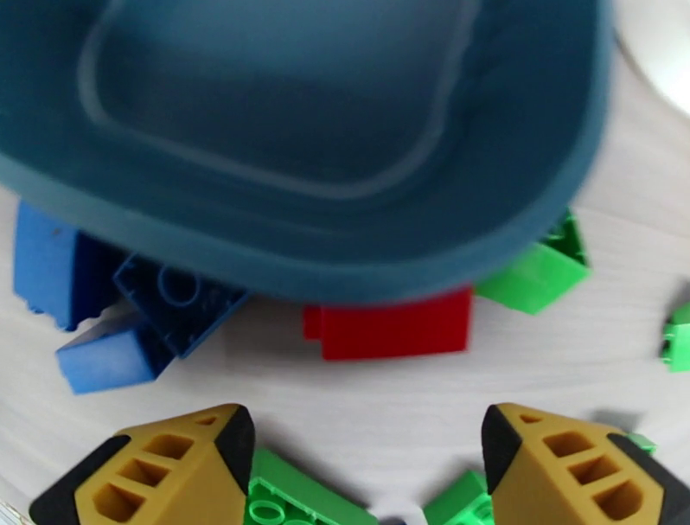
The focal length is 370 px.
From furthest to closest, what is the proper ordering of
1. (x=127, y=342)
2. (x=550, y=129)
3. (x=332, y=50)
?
(x=332, y=50), (x=127, y=342), (x=550, y=129)

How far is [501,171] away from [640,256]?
12.6 cm

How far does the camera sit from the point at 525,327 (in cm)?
12.4

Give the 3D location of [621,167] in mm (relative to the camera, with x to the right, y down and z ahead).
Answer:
(122, -42, 120)

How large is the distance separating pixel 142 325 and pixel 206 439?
0.04 m

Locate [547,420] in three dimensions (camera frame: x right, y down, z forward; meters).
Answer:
(0.049, 0.039, 0.072)

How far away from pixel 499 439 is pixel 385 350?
1.57 inches

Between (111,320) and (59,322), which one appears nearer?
(59,322)

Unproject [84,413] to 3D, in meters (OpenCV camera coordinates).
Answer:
(-0.112, 0.065, 0.112)

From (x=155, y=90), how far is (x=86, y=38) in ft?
0.14

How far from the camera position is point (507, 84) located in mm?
86

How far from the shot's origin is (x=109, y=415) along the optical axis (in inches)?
4.44

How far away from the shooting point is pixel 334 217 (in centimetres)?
9.6

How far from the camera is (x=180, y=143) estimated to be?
10.1 cm

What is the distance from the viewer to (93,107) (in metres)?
0.09

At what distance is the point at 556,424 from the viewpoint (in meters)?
0.07

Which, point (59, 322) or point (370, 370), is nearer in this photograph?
point (59, 322)

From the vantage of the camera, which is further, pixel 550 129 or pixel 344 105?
pixel 344 105

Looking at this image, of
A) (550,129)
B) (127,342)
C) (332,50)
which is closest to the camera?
(550,129)

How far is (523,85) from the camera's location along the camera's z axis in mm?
77

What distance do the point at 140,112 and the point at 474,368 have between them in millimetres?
146

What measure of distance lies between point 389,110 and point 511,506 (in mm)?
117

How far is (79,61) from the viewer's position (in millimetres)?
84
